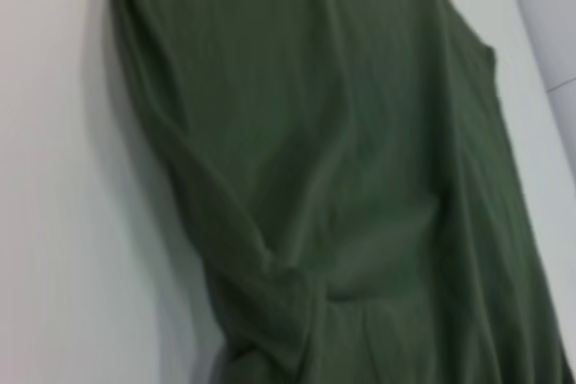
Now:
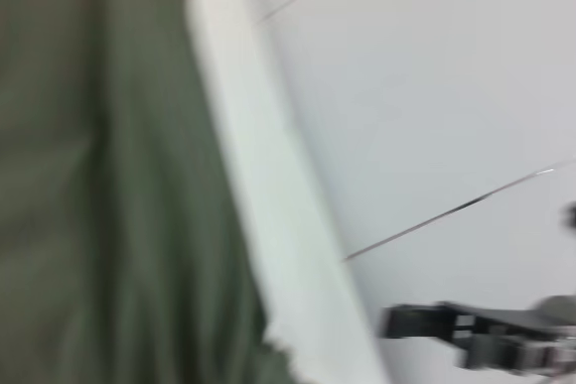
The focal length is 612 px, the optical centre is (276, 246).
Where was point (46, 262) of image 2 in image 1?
[416, 308]
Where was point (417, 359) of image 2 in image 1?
out of view
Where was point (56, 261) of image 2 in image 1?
[422, 308]
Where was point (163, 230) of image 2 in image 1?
[496, 290]
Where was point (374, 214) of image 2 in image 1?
out of view
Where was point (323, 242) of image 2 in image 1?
out of view
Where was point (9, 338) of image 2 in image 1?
[398, 372]
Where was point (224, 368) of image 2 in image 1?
out of view
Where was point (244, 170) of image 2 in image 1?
[550, 235]
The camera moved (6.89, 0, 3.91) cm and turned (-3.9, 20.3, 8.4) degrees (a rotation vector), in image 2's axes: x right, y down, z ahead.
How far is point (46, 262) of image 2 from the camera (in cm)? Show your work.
In image 1: (416, 308)
Lens distortion: small
Corrected for the turn = (416, 308) rotated by (3.9, -20.3, -8.4) degrees = (201, 260)
Disparity in x = 201 - 46 = 155 px
Pixels from centre = 201 - 276 = -75 px
Depth = (focal length × move right - pixels from centre × move ahead) / disparity = (612 × 6.89 - (-75) × 3.91) / 155 = (4216.68 - (-293.25)) / 155 = 4509.93 / 155 = 29.1 cm
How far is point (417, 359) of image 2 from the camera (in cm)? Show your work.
In image 1: out of view, so can't triangulate
Estimated depth ≈ 82.8 cm
